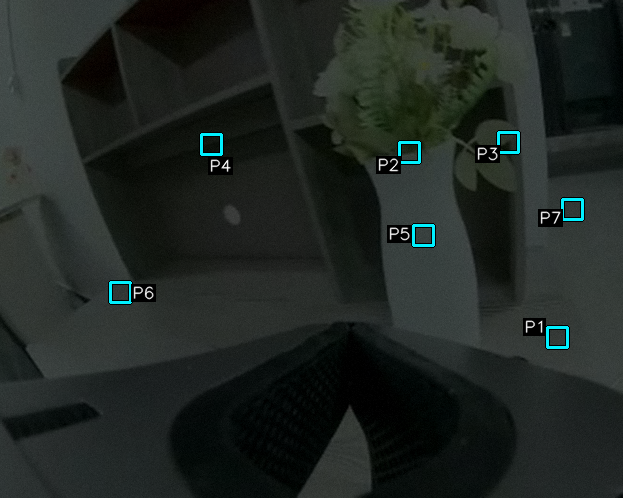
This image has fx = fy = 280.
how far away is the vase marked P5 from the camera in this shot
approximately 21.8 centimetres

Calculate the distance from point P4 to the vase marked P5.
approximately 50.7 centimetres

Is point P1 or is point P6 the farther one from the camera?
point P6

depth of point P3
approximately 22.6 centimetres

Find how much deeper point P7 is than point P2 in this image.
approximately 131.2 centimetres

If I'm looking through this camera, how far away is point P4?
approximately 56.8 centimetres

